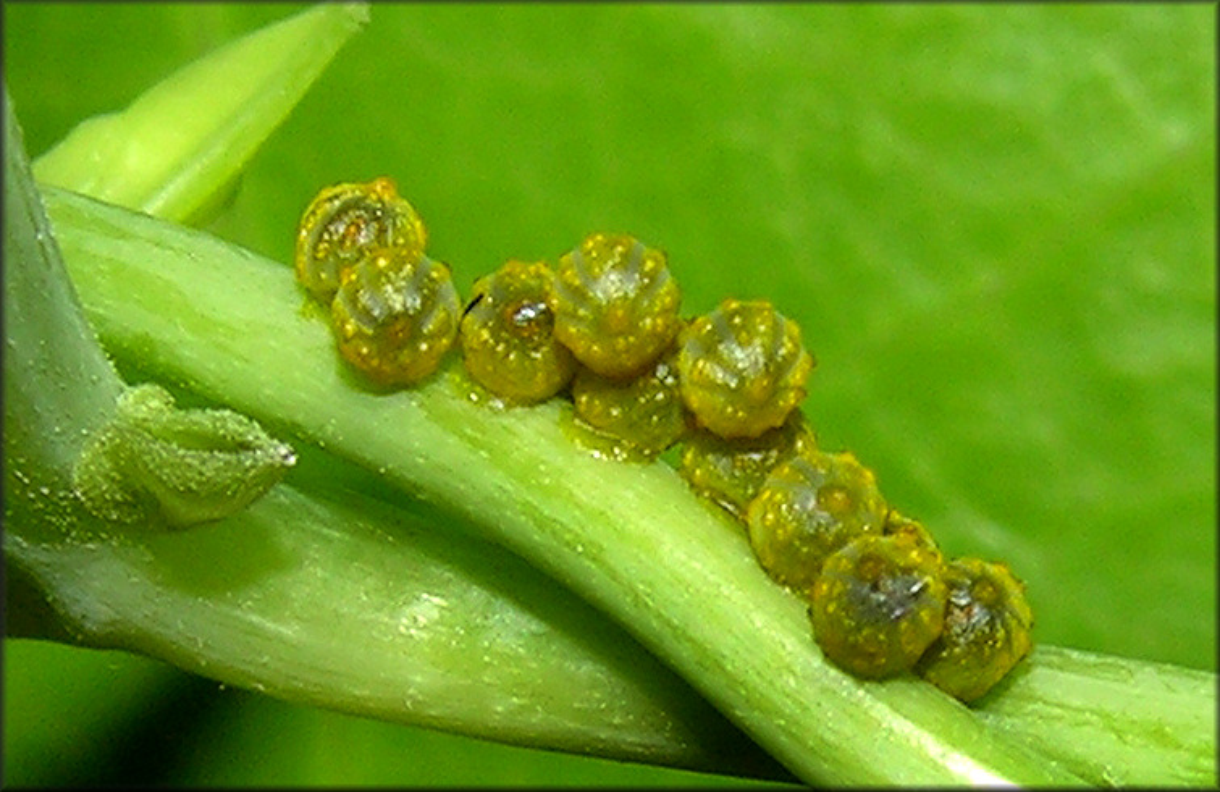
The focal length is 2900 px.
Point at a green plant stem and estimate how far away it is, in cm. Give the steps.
Pixel: (534, 506)
Edges: (49, 199), (1059, 781)
Apparent size = √((1059 - 49)² + (781 - 199)²) = 1166 px
True size ≈ 1.0 cm
Depth = focal length × true size / apparent size = 2900 × 1.0 / 1166 = 2.5 cm
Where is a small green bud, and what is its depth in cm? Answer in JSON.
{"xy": [176, 463], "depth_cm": 2.5}
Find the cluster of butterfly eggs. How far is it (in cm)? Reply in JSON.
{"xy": [671, 404], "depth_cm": 2.7}
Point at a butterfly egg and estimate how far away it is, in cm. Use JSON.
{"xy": [878, 605], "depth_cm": 2.6}
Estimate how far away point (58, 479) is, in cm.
2.5
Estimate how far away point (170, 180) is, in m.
0.029
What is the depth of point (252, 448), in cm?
2.5
